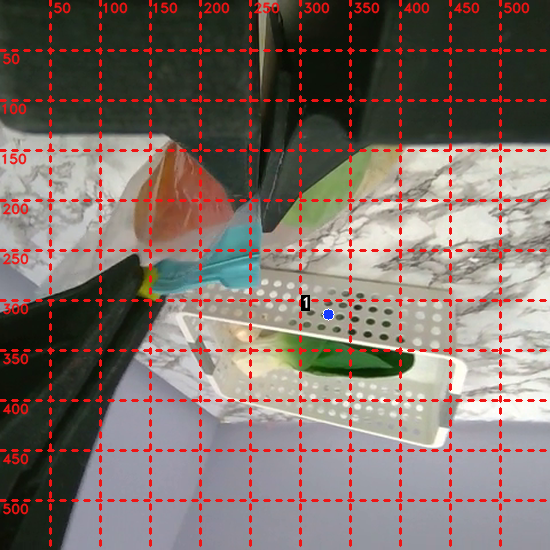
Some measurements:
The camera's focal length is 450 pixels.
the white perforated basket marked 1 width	285 millimetres
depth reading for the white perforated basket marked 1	451 millimetres
